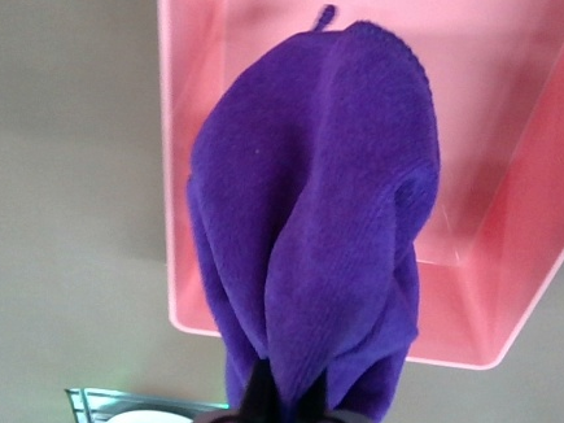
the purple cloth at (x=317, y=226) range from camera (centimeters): 13.7
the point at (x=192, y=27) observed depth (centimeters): 26.3
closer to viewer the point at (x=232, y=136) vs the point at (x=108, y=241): point at (x=232, y=136)
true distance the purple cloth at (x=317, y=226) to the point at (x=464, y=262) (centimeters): 32.9
